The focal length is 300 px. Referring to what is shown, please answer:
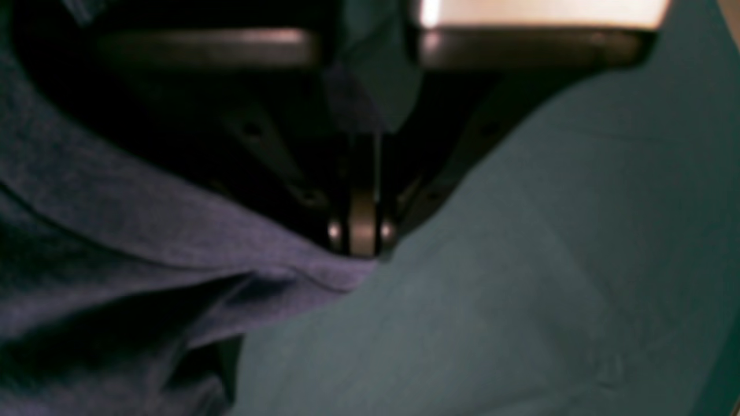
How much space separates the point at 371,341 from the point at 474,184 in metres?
0.106

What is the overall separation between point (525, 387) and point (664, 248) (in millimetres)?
154

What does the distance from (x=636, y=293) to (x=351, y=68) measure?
248 millimetres

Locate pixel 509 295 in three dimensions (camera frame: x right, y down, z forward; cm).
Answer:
(8.5, 5.4, 18.5)

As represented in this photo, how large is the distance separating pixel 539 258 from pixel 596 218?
5.3 cm

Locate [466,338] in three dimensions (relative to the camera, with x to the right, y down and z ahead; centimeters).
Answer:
(5.6, 7.6, 17.5)

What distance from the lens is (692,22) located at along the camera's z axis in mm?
245

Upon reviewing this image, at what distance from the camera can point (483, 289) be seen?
178 mm

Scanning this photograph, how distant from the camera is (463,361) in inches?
6.87

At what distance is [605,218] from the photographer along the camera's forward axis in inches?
8.22

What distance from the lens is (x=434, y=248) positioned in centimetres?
16.8

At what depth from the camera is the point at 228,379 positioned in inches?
5.32

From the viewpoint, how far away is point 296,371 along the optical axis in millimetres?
145

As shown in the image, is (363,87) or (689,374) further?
(689,374)

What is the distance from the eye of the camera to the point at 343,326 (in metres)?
0.152

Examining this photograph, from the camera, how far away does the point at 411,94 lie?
0.517ft

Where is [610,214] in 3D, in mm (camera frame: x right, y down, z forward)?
(163, 6, 210)

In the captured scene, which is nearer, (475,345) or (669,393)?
(475,345)

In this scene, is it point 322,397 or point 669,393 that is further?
point 669,393

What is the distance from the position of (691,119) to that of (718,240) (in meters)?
0.110
